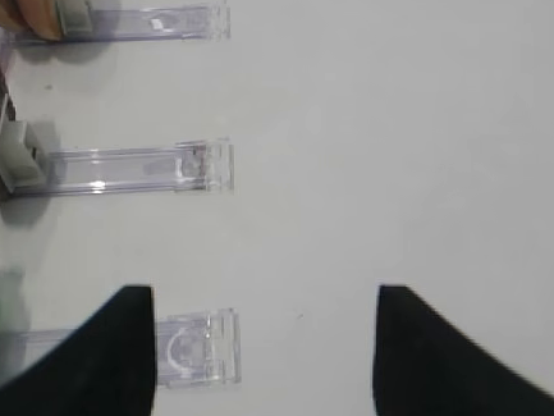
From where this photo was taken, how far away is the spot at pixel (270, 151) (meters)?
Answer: 0.418 m.
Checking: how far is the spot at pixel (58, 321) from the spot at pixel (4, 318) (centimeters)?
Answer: 3.0 cm.
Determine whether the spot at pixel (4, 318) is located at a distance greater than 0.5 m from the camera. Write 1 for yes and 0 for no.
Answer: 0
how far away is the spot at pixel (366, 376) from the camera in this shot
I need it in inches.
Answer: 13.0 in.
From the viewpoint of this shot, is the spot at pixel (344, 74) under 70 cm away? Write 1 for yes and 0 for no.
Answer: 1
